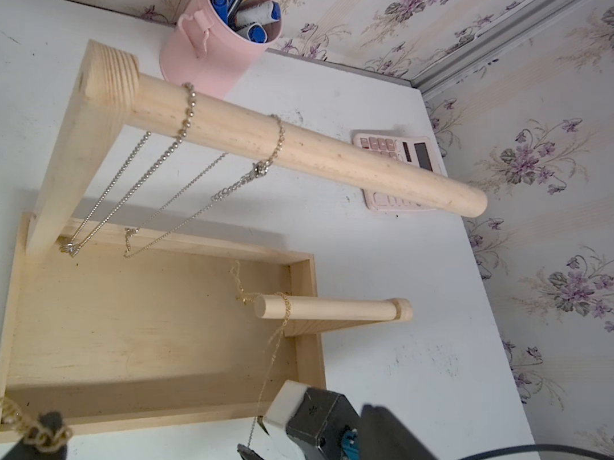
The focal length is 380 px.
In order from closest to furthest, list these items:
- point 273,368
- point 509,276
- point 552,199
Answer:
point 273,368 → point 552,199 → point 509,276

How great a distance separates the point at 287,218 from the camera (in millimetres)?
491

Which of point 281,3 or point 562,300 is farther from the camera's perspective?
point 562,300

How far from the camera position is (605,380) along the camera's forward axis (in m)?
0.726

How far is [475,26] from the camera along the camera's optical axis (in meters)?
0.744

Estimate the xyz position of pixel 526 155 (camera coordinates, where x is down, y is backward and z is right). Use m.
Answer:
(-0.125, -0.770, 0.367)

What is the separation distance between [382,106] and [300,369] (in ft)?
1.514

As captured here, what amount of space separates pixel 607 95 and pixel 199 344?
70.2 centimetres

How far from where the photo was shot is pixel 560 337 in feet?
2.493

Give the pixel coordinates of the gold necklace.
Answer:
(288,306)

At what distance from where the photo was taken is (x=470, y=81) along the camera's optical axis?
0.817 meters

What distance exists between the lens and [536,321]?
2.564 ft

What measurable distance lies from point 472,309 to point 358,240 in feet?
0.881

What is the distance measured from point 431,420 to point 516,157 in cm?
46.1

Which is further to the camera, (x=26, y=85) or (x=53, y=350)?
(x=26, y=85)

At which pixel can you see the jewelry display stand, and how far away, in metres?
(141, 329), 0.328 metres

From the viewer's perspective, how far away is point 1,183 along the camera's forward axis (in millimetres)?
275

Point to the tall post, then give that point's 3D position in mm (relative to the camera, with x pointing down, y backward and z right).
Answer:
(69, 170), at (-23, -140, -98)

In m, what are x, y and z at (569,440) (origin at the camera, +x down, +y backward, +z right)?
(0.322, -0.763, 0.412)

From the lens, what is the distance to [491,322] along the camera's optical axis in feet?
2.448
